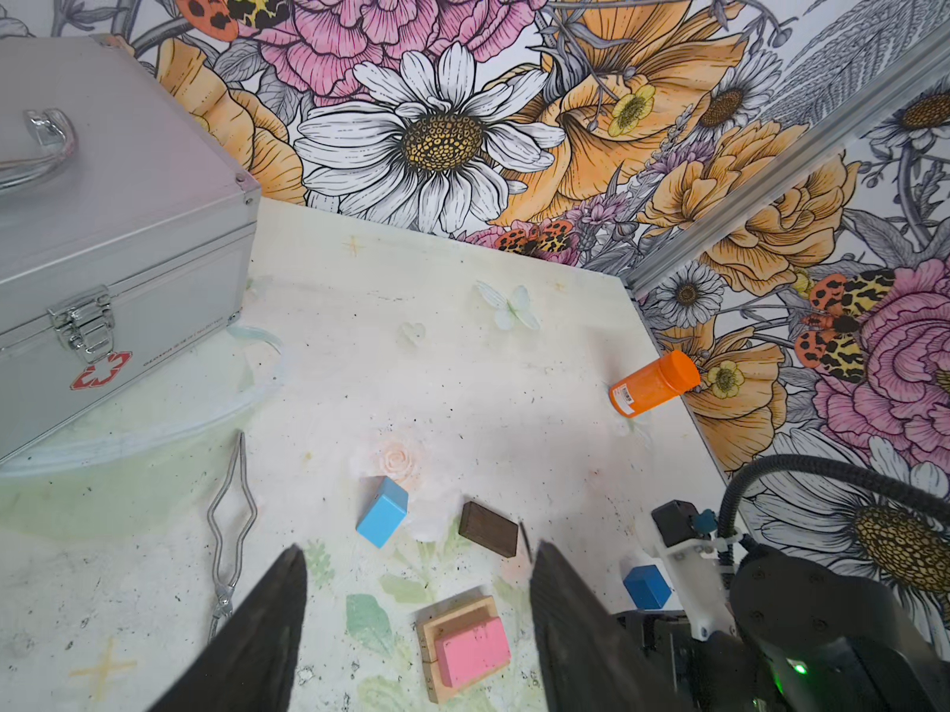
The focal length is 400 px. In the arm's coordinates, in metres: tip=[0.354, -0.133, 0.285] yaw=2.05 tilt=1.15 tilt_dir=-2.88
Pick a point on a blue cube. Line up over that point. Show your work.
Blue cube: at (386, 512)
Spot straight below the gripper: (255, 633)
Gap right in the image ≈ 0.088 m
Gap up in the image ≈ 0.082 m
Image right, in the arm's axes = (cos(yaw), sin(yaw)) = (cos(2.05), sin(2.05)) = (-0.461, 0.887)
Image up, in the arm's axes = (-sin(yaw), cos(yaw)) = (-0.887, -0.461)
Move = gap right × image right + gap up × image up = 0.088 × (-0.461, 0.887) + 0.082 × (-0.887, -0.461) = (-0.113, 0.040) m
Target = tip + move = (0.354, -0.133) + (-0.113, 0.040) = (0.241, -0.093) m
Distance to move = √((-0.113)² + 0.040²) = 0.120 m
Already lined up (within 0.02 m)? 0.120 ≥ 0.02, so no
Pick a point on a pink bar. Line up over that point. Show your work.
Pink bar: at (473, 651)
Spot straight below the gripper: (255, 633)
Gap right in the image ≈ 0.166 m
Gap up in the image ≈ -0.011 m
Image right, in the arm's axes = (cos(yaw), sin(yaw)) = (cos(2.05), sin(2.05)) = (-0.461, 0.887)
Image up, in the arm's axes = (-sin(yaw), cos(yaw)) = (-0.887, -0.461)
Move = gap right × image right + gap up × image up = 0.166 × (-0.461, 0.887) + (-0.011) × (-0.887, -0.461) = (-0.067, 0.152) m
Target = tip + move = (0.354, -0.133) + (-0.067, 0.152) = (0.287, 0.019) m
Distance to move = √((-0.067)² + 0.152²) = 0.166 m
Already lined up (within 0.02 m)? 0.166 ≥ 0.02, so no
